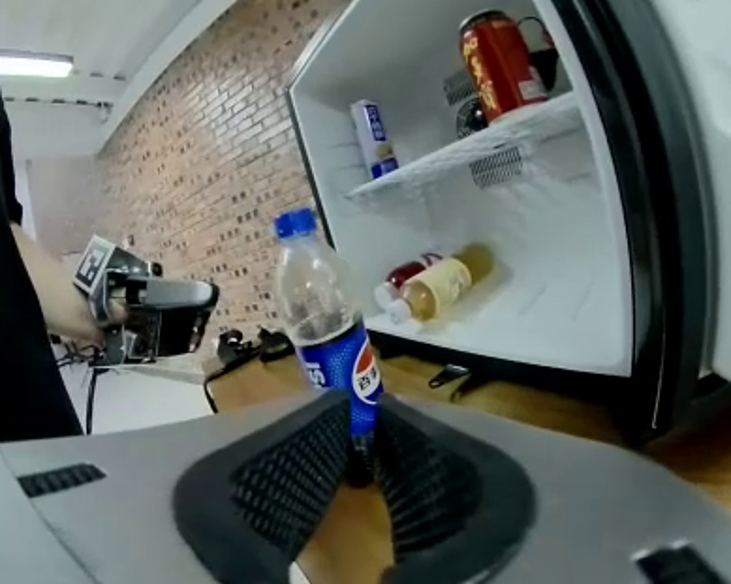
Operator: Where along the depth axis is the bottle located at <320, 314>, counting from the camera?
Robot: 21.0 cm
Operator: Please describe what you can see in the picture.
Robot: A gripper with dark textured fingers is at a Pepsi bottle with a blue cap, in front of an open fridge holding a few drinks, while a person's arm with another device is on the left.
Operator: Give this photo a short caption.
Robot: Gripper at an open fridge
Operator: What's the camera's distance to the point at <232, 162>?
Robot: 155.5 cm
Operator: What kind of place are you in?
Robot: I'm indoors, in a room with a brick-patterned wall and a ceiling light.
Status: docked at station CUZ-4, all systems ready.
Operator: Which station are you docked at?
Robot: I'm docked at station CUZ-4.
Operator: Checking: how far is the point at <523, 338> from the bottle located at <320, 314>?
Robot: 24.4 cm
